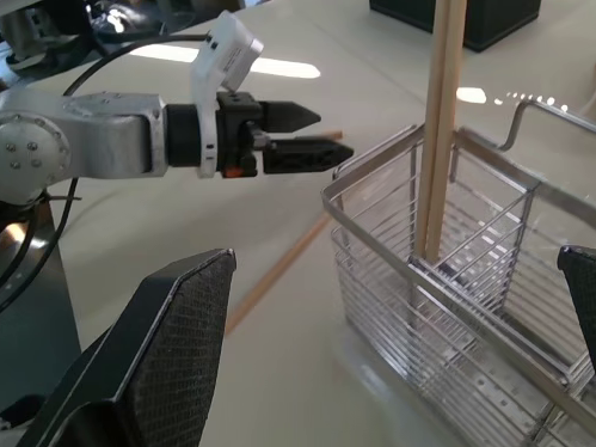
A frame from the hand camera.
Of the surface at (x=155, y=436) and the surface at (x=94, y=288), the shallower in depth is the surface at (x=155, y=436).
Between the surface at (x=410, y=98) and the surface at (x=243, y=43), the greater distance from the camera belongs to the surface at (x=410, y=98).
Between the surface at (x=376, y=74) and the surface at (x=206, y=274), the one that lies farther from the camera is the surface at (x=376, y=74).
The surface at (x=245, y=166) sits 14 inches from the camera.
